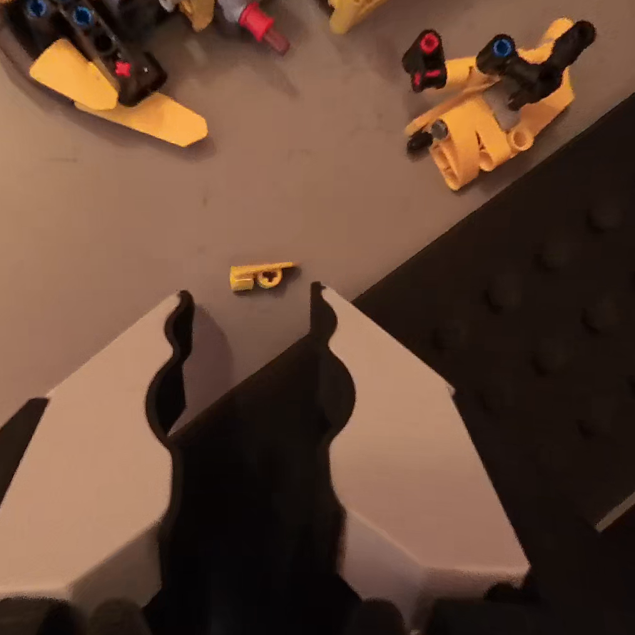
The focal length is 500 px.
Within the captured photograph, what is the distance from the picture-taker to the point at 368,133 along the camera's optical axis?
17.4 centimetres

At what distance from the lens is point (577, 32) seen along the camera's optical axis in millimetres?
154

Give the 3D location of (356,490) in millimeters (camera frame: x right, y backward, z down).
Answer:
(5, -76, 26)

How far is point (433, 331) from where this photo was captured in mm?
157

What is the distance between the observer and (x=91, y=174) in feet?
0.492

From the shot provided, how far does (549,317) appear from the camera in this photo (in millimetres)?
165

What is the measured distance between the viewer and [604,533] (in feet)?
0.652

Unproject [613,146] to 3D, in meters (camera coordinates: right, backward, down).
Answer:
(0.092, -0.177, -0.054)

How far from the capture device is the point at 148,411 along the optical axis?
0.085m

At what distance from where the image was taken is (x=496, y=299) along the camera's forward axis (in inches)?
6.38

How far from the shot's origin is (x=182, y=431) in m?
0.149
